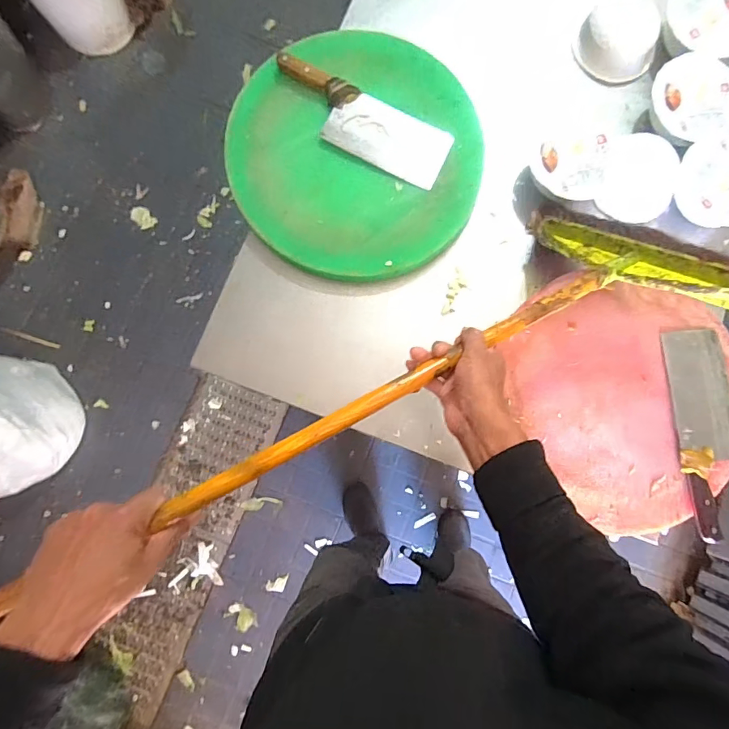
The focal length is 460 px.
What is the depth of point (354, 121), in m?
0.723
